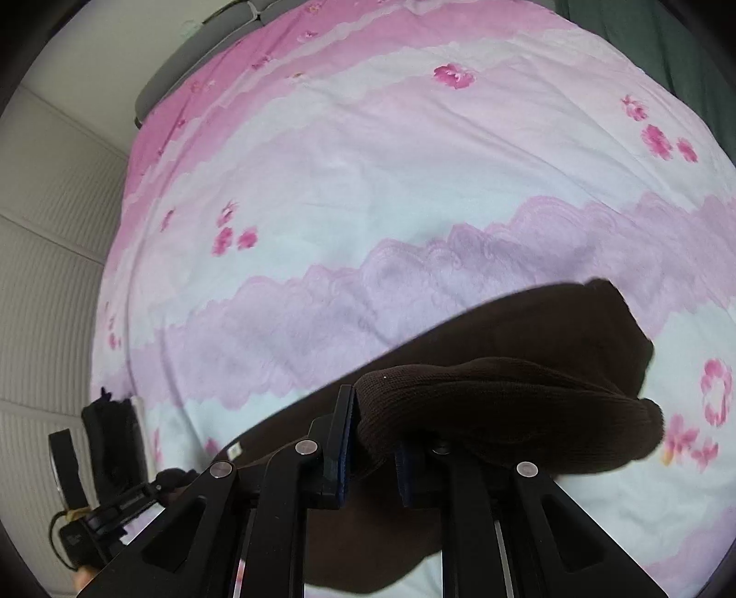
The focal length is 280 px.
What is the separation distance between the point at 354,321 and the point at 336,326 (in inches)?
0.74

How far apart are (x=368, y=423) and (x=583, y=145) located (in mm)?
318

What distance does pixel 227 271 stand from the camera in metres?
0.321

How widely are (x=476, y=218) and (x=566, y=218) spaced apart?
84mm

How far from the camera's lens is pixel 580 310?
15.0cm

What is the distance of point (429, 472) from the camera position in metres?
0.068

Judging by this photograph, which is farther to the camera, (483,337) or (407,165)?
(407,165)

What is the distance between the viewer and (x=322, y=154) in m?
0.311

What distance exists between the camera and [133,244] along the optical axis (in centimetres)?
60.1

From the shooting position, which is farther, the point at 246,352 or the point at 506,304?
the point at 246,352

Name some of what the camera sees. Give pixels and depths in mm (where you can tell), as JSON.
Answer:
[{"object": "bedsheet", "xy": [368, 183], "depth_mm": 276}, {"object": "pants", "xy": [506, 395]}, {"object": "ribbed white wall", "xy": [46, 275]}]

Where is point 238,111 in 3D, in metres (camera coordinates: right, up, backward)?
(-0.313, 0.484, -0.480)

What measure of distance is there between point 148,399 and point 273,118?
1.865 feet

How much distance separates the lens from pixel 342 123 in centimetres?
31.5

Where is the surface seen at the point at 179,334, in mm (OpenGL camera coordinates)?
(-292, -26, -360)

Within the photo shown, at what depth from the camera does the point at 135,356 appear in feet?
1.489

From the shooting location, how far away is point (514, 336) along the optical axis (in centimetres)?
16.4

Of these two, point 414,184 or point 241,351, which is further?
point 241,351
